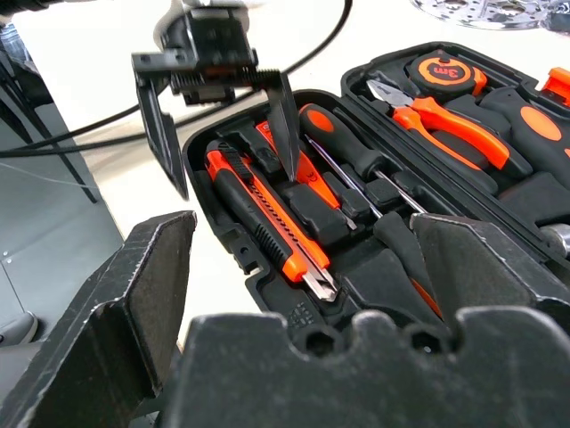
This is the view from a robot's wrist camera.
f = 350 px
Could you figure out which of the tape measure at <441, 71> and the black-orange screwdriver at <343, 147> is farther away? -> The tape measure
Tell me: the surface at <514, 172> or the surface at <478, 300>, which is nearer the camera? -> The surface at <478, 300>
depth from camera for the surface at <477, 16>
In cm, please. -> 42.5 cm
